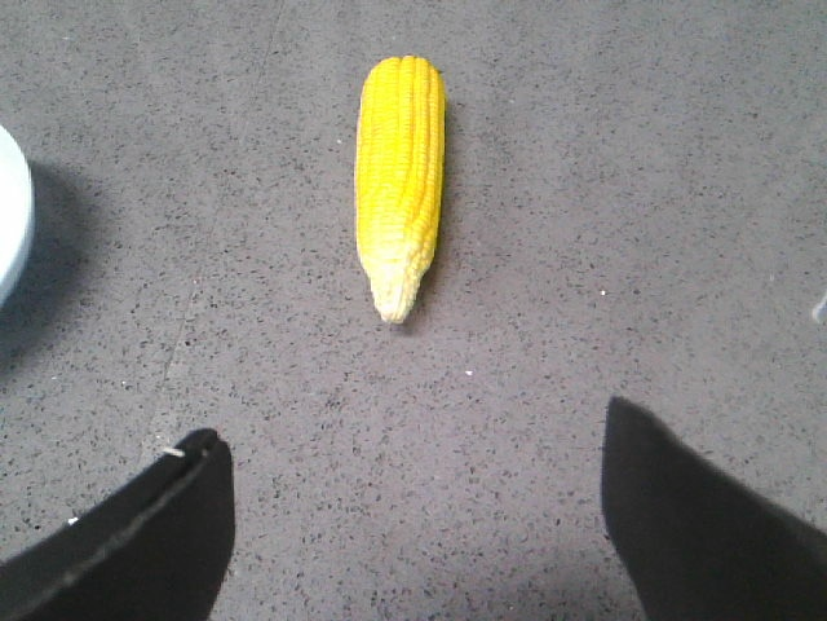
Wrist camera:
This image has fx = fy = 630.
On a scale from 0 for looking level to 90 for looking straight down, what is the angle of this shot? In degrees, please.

56 deg

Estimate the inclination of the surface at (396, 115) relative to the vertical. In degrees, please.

87 deg

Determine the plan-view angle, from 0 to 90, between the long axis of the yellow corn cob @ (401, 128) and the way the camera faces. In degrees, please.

4 deg

